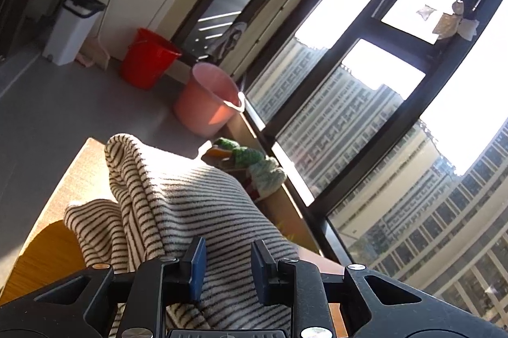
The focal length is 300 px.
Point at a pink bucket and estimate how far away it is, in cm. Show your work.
Pixel: (210, 99)
Endpoints: (189, 80), (225, 123)
Apparent span = sqrt((225 - 189)^2 + (123 - 80)^2) = 56 px
Actual span: about 35.4 cm
Depth = focal length * actual span / apparent span = 300 * 35.4 / 56 = 189.6 cm
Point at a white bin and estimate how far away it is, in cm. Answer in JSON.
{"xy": [81, 9], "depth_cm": 125.7}
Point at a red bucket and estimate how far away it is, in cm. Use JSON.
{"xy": [151, 54], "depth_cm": 173.5}
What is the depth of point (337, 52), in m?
1.640
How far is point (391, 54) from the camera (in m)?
1.351
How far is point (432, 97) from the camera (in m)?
1.081
